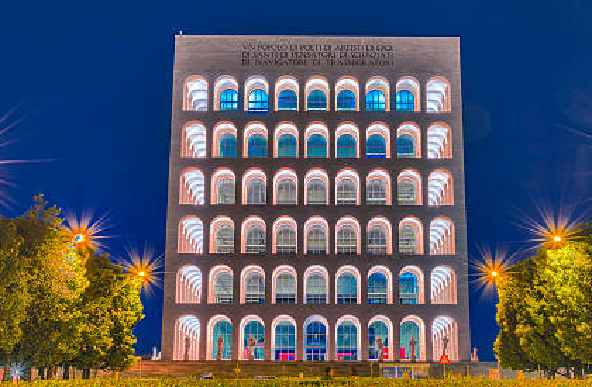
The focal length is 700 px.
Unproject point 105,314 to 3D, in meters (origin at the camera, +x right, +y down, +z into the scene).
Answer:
(-12.45, 7.91, 46.46)

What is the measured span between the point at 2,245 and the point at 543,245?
39739 mm

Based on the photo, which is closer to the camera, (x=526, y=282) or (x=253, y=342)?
(x=526, y=282)

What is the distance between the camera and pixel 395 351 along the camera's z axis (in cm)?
7960

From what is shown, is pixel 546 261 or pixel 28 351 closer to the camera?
pixel 28 351

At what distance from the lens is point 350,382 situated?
16112 millimetres

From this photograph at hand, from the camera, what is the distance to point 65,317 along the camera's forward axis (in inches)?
1473

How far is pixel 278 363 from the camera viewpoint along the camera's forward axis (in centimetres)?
7277

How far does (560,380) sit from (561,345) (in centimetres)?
3494

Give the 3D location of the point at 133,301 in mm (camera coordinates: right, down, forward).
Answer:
(-12453, 8305, 54434)

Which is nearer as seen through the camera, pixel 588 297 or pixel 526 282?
pixel 588 297

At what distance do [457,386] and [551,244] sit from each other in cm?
4473

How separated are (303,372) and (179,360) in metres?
16.2

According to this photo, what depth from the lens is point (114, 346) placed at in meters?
53.1

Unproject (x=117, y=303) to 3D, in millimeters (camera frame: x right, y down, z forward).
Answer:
(-12977, 8003, 51818)

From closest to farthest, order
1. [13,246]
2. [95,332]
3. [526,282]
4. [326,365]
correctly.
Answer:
[13,246], [95,332], [526,282], [326,365]

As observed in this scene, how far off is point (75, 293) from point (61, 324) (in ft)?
6.51

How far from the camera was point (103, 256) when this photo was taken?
5533 cm

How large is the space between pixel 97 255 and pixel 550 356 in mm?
35633

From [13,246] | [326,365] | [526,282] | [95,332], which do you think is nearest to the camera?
[13,246]

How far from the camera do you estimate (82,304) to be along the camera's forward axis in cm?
4668

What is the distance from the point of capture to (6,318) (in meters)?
32.7

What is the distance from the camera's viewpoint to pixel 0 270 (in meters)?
33.1
